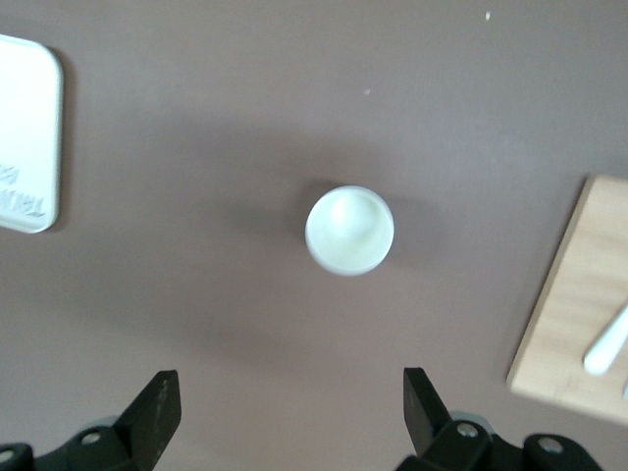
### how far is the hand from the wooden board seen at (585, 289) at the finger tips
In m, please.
approximately 0.352 metres

